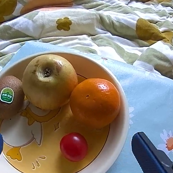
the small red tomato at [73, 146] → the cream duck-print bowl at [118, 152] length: 2 inches.
